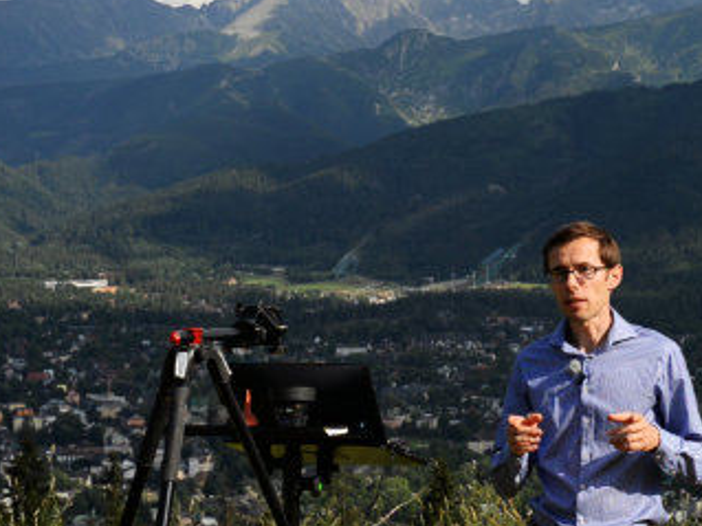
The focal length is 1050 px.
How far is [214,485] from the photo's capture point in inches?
1778

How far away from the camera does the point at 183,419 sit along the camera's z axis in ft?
12.2

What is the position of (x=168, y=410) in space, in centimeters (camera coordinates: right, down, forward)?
(-66, 54, 389)

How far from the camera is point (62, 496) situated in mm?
7416

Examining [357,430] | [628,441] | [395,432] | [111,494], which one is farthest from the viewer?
[395,432]

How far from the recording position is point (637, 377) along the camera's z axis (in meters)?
3.80

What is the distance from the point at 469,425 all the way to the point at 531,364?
64.5 metres

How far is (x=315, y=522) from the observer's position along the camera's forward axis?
23.1 feet

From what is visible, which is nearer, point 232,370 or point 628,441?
point 628,441

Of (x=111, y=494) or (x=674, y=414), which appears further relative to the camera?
(x=111, y=494)

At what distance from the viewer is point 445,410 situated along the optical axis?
74.4 m

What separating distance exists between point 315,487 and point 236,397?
563 mm

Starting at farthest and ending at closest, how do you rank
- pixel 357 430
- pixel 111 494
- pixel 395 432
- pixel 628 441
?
1. pixel 395 432
2. pixel 111 494
3. pixel 357 430
4. pixel 628 441

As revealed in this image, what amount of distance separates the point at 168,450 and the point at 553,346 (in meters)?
1.47

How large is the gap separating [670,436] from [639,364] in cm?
30

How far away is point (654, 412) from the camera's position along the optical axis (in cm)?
390

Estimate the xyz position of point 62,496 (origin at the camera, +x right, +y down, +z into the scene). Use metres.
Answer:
(-1.98, 1.61, 7.42)

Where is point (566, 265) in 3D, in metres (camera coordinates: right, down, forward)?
(0.80, 0.01, 3.86)

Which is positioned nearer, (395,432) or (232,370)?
(232,370)

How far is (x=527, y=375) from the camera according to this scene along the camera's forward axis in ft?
13.2

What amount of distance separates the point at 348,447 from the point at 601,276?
1224 millimetres

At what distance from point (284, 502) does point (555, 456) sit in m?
1.28

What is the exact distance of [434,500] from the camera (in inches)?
358
